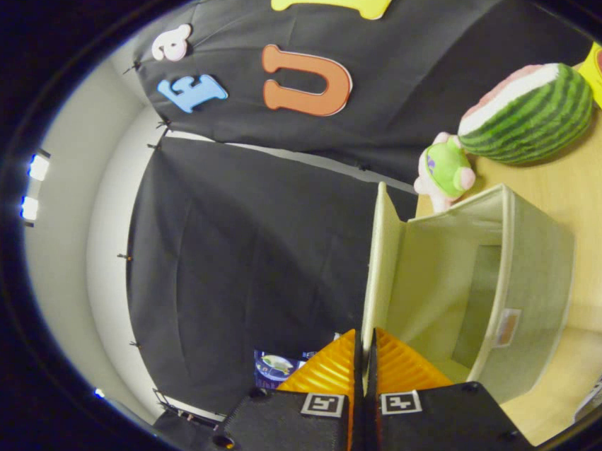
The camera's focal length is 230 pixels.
Any idea how far the watermelon plush at (527, 113) is from the beige fabric storage box at (537, 276)?
a) 15 in b) 10 in
b) 10 in
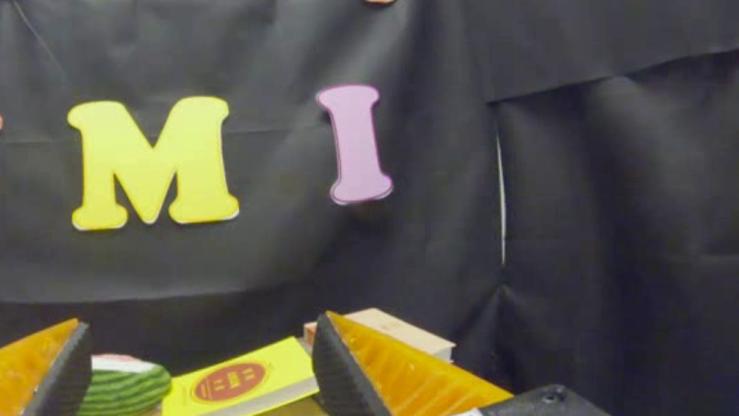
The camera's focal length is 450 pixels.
Any idea how far pixel (442, 319) is from the yellow book at (241, 386)?
a) 56 in b) 26 in c) 6 in d) 12 in
b) 26 in
